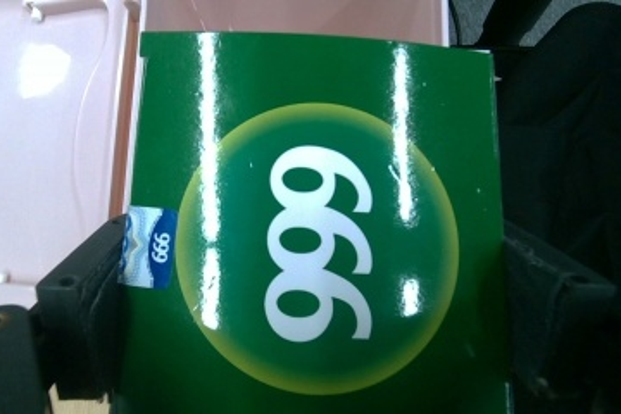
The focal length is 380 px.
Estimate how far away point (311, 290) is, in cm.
7.4
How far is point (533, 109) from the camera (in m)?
0.308
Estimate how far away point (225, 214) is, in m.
0.076
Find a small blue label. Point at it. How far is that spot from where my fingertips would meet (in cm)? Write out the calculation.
Where the fingertips would meet: pixel (294, 232), depth ≈ 11.4 cm
Small blue label: pixel (147, 261), depth ≈ 7.5 cm
Ahead = object depth - fingertip depth = 7.5 - 11.4 = -3.9 cm
Right of the fingertips ≈ -3.3 cm
Down from the fingertips ≈ 0.3 cm
Distance = sqrt(ahead^2 + right^2 + down^2) = sqrt((-3.9)^2 + (-3.3)^2 + 0.3^2) = 5.1 cm
